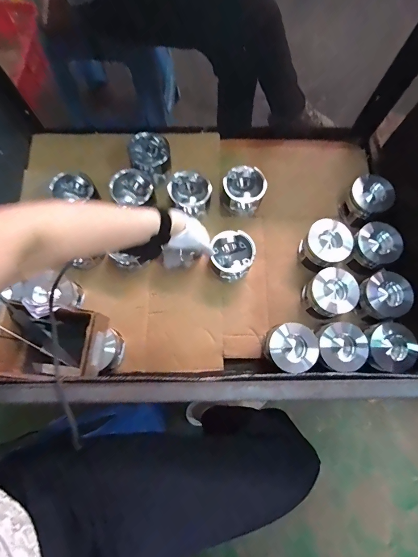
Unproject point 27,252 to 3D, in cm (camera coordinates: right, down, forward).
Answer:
(-18.7, -2.7, 32.6)

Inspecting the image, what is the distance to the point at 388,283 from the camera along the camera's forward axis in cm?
77.5

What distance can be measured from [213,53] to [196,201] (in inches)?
15.24

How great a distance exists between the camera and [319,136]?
1.000m

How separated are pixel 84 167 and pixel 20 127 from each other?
19.5cm

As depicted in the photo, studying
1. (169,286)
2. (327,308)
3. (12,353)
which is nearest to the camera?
(12,353)

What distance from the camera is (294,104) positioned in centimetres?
93.9

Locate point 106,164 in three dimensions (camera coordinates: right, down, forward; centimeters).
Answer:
(-33.5, -37.4, 103.3)

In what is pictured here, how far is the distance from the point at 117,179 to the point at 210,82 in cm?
70.7

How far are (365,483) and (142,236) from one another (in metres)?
1.028

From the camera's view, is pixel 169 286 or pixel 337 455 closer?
pixel 169 286

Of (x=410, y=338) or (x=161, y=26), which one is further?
(x=161, y=26)

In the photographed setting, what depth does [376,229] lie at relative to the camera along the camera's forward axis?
0.820 metres

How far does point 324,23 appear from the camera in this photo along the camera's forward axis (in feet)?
3.984

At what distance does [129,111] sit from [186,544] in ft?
3.698

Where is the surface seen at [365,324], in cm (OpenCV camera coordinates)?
(40.8, 11.9, 82.3)

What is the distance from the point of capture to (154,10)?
2.524ft

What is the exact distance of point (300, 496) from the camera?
19.39 inches

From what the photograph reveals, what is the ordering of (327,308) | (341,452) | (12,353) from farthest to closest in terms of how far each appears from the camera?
1. (341,452)
2. (327,308)
3. (12,353)

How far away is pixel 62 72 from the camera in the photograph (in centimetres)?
87.8

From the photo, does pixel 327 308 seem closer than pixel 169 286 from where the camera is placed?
Yes

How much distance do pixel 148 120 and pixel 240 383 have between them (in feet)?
3.326

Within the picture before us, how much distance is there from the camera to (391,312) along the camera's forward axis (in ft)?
2.542
